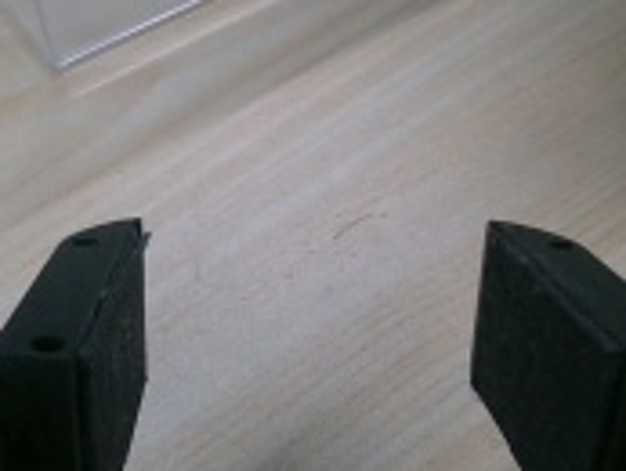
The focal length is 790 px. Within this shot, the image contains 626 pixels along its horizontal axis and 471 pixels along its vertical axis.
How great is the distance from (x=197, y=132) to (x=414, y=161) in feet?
0.155

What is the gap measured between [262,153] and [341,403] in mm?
58

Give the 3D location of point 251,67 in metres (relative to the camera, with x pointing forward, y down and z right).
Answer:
(0.183, -0.038, -0.015)

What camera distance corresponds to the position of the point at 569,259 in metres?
0.097

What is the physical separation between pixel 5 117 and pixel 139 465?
8.5 cm

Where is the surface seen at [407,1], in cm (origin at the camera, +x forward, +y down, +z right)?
(19.9, -5.7, 2.3)

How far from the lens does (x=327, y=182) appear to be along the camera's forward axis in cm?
16.7

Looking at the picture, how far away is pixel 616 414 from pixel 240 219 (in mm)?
96

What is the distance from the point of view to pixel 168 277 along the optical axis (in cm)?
15.1

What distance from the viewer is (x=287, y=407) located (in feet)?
0.455

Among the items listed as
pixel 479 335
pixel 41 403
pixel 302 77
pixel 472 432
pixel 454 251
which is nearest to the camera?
pixel 41 403

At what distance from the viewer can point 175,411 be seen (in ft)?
0.449

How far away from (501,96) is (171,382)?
0.327ft

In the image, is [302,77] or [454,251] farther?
[302,77]

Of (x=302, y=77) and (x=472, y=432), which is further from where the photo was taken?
(x=302, y=77)

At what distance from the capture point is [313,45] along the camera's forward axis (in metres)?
0.188

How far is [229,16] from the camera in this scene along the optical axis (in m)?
0.192

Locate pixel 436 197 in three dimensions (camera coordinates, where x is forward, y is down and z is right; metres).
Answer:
(0.167, -0.008, 0.025)

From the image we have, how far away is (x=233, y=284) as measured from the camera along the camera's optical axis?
15.2cm

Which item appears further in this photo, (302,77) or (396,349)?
(302,77)

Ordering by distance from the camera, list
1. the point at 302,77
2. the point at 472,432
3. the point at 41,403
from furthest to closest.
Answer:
the point at 302,77 > the point at 472,432 > the point at 41,403

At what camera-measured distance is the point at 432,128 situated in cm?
17.7

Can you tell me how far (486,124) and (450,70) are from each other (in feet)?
0.057
